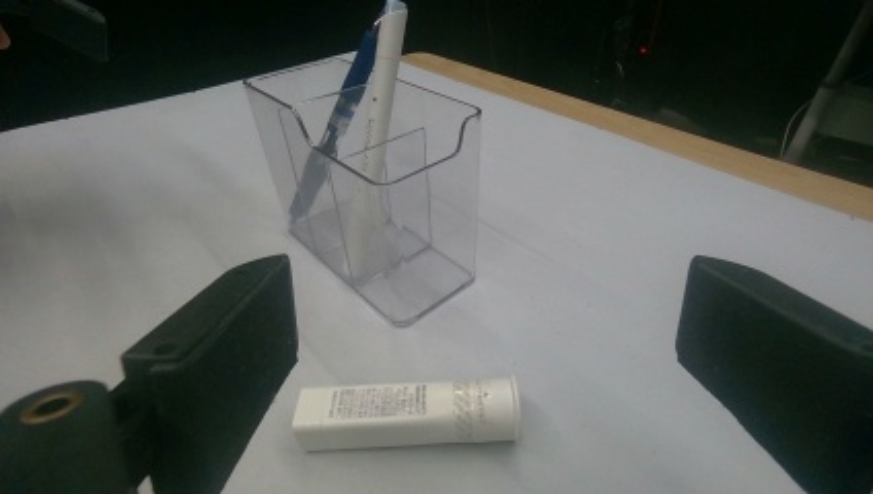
For my lab report, what is the width of the tube?
roughly 2.4 cm

Can you estimate how long the tube is?
roughly 8.8 cm

If you measured from the camera, would the holder or the tube be closer?
the tube

